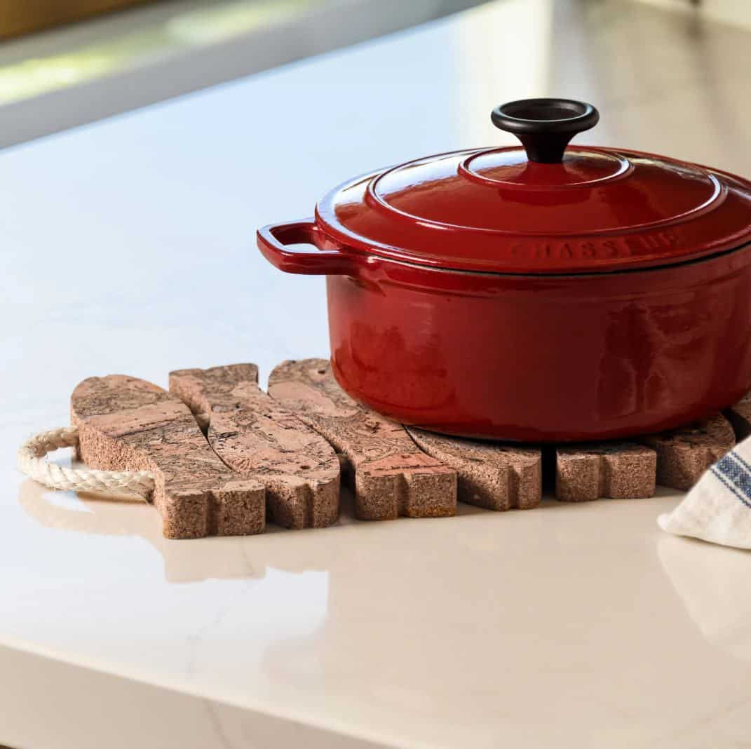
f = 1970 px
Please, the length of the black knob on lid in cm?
Around 5.1 centimeters, longest side.
